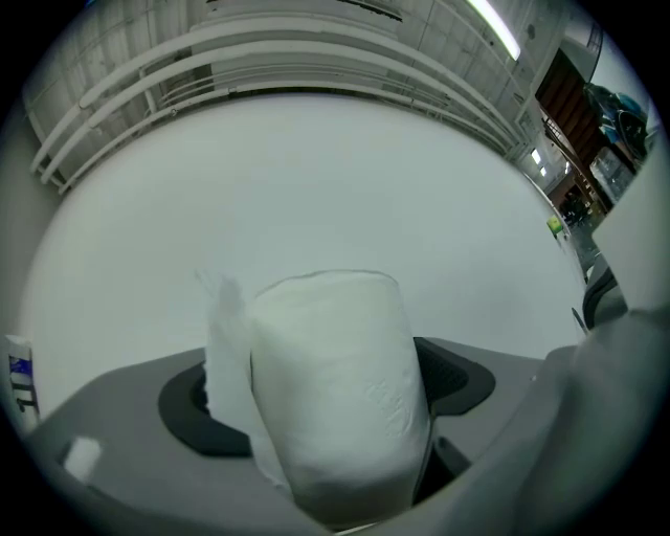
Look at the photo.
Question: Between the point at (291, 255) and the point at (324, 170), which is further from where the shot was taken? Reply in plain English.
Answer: It would be the point at (324, 170).

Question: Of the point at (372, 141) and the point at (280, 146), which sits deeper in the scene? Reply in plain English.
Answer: The more distant is the point at (372, 141).

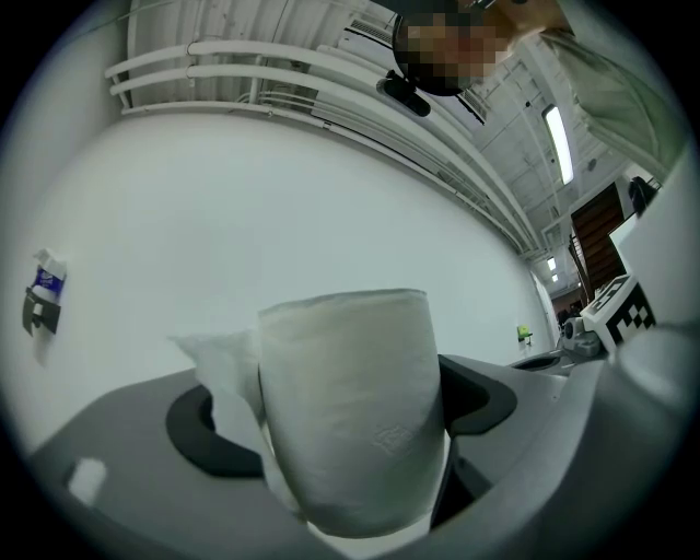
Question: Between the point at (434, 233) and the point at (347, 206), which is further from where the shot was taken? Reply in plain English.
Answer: It would be the point at (434, 233).

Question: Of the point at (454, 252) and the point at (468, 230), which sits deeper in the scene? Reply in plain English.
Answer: The more distant is the point at (468, 230).

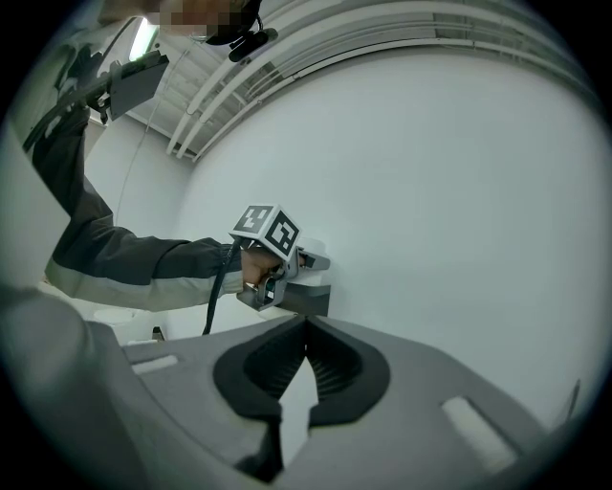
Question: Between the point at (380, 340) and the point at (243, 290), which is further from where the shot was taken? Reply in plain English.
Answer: It would be the point at (243, 290).

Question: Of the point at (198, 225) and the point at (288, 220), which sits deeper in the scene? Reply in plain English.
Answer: The more distant is the point at (198, 225).

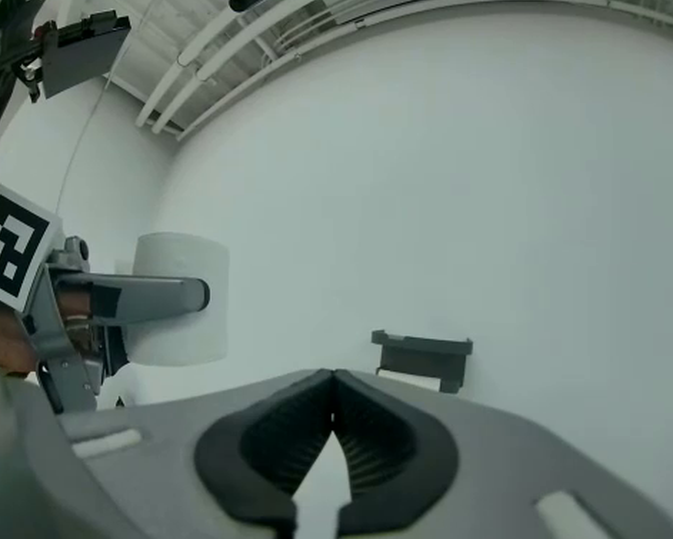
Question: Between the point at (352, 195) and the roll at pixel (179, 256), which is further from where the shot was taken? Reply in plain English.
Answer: It would be the point at (352, 195).

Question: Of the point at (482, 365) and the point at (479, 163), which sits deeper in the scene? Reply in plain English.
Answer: The more distant is the point at (479, 163).

